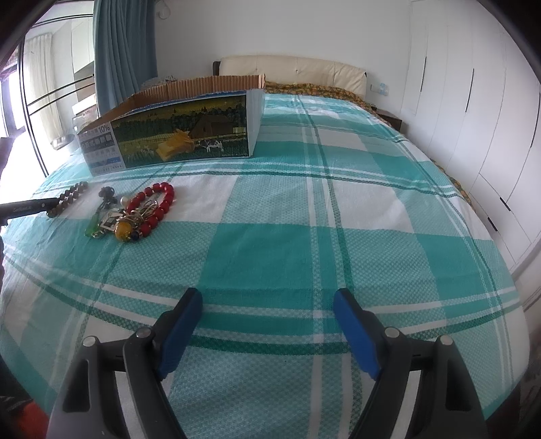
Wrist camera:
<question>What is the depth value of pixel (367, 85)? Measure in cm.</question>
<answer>182.1 cm</answer>
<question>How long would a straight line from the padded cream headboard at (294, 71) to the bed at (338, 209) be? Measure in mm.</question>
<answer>2296 mm</answer>
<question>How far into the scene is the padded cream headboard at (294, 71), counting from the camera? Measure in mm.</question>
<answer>1696 mm</answer>
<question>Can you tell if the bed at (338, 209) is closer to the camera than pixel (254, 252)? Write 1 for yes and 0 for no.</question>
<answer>0</answer>
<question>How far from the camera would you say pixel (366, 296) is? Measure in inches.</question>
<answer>4.6 in</answer>
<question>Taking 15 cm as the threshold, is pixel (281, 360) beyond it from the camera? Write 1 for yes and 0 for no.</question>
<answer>0</answer>
